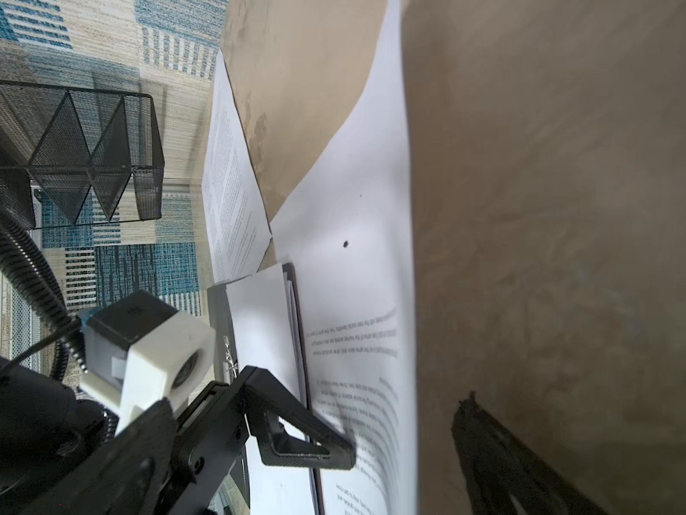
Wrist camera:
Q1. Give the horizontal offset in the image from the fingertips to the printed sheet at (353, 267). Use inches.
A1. Right 0.9 inches

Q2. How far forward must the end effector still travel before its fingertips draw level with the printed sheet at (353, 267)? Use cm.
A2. About 8.3 centimeters

